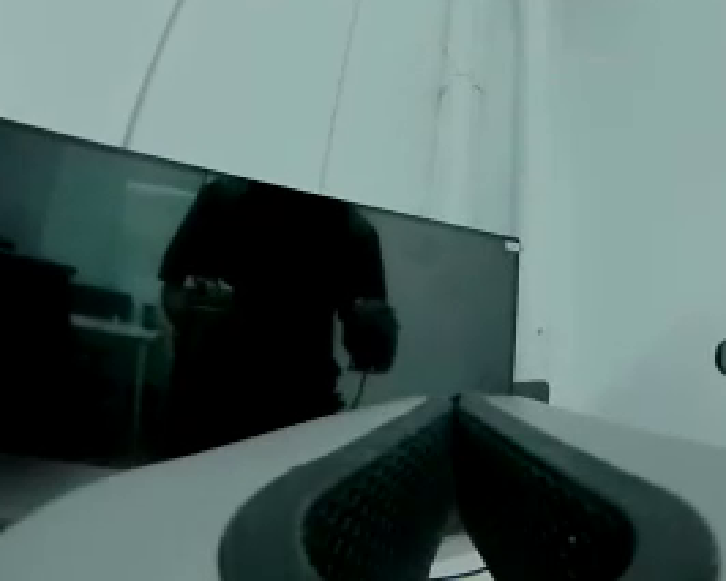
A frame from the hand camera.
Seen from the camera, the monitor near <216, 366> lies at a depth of 386 mm.
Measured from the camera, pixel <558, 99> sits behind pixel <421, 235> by 480 mm.
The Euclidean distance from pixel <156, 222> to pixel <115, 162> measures 67 mm.
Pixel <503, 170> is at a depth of 812 mm.
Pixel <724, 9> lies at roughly 543 mm from the camera.
